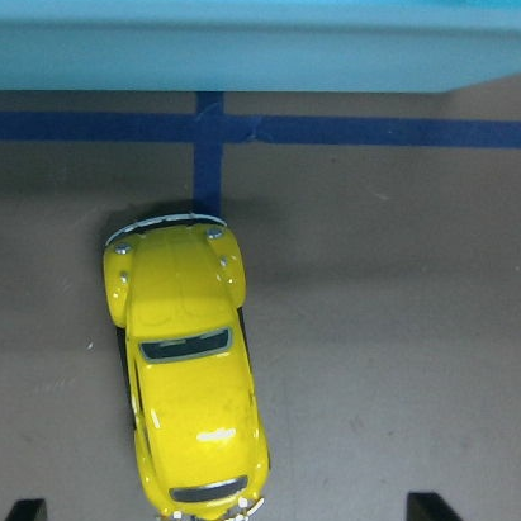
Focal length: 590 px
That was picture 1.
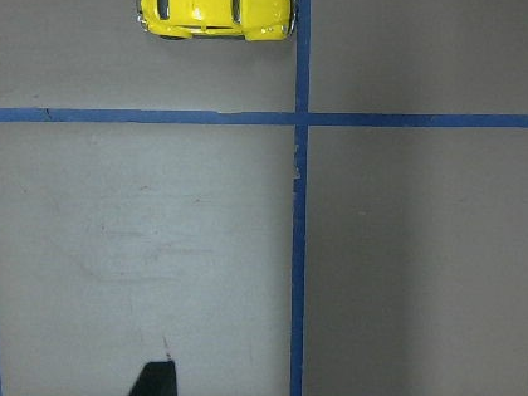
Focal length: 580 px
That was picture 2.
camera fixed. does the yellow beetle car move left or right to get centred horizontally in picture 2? right
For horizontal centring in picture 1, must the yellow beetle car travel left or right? right
